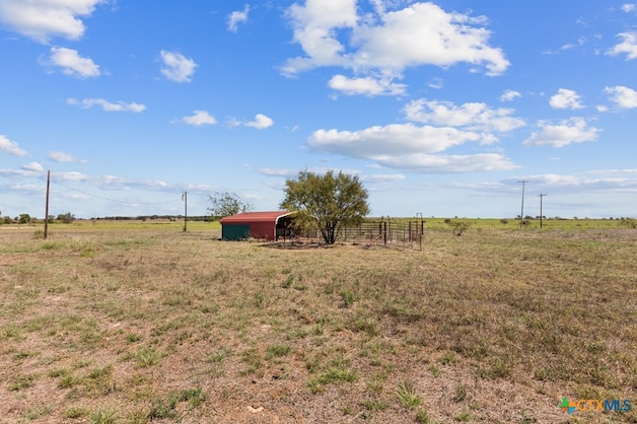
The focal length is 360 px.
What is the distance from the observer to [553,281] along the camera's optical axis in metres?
15.5

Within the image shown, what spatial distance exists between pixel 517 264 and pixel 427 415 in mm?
18427

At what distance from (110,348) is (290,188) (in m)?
30.8

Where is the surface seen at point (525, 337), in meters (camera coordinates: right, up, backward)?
(4.91, -2.97, -8.55)

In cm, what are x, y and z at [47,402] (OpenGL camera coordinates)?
(-473, -332, -634)

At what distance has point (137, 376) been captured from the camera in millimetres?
7143

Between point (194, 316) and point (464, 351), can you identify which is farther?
point (194, 316)

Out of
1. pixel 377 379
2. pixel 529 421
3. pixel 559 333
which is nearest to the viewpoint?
pixel 529 421

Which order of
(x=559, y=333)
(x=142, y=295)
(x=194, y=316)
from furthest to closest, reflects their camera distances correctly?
(x=142, y=295), (x=194, y=316), (x=559, y=333)

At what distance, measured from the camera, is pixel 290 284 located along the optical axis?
1504 cm

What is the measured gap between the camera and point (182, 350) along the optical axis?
849cm

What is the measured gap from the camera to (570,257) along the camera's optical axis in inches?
949

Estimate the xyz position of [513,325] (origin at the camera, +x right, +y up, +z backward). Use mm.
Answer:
(5083, -2953, -9399)

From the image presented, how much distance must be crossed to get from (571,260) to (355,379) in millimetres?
22142

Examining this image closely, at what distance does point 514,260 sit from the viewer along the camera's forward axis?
23.0 m

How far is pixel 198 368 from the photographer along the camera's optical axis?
748cm

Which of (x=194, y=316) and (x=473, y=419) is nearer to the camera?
(x=473, y=419)

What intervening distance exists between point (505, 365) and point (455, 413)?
2.15 metres

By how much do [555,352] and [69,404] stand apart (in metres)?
9.47

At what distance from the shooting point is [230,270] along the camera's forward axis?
60.9 feet

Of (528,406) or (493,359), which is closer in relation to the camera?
(528,406)

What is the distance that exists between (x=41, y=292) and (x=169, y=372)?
10215 millimetres

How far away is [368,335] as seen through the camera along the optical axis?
910cm
